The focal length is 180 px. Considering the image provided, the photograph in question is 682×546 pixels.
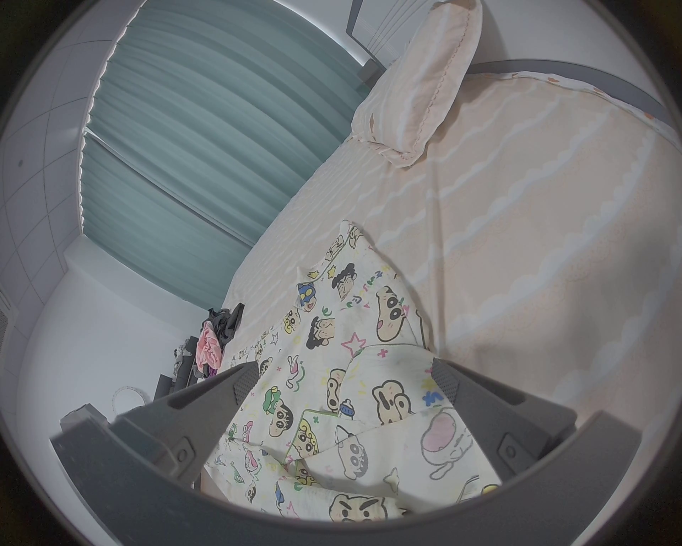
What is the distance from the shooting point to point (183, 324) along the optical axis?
2002mm

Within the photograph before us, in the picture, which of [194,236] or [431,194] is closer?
[431,194]

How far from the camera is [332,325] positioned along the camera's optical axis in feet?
0.74

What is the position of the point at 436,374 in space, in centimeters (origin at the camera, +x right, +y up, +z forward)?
(5.4, -5.7, 8.8)

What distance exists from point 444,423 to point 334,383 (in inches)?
4.27

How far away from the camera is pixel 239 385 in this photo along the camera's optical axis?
7.2 centimetres

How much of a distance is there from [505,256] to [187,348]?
295.0 centimetres

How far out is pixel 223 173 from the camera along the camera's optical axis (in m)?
1.22

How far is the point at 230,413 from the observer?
0.202ft

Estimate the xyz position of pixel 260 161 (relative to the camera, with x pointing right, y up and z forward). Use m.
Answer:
(-0.621, 0.866, 1.212)

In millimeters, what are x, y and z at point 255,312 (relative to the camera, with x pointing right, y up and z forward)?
(-256, -117, 517)

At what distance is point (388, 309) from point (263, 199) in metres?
1.58

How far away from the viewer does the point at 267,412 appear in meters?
0.24

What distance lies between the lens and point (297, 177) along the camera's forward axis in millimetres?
1340

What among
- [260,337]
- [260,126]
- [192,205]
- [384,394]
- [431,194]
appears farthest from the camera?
[192,205]

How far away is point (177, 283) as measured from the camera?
6.196 ft

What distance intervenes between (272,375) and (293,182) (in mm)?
1442

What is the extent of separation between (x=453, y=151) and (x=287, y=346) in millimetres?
394

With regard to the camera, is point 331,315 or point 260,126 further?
point 260,126

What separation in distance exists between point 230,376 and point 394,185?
324 millimetres

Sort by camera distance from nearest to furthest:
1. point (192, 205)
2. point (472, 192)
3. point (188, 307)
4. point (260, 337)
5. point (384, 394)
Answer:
point (384, 394)
point (472, 192)
point (260, 337)
point (192, 205)
point (188, 307)

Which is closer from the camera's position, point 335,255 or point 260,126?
point 335,255

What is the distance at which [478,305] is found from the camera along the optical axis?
12.2 centimetres
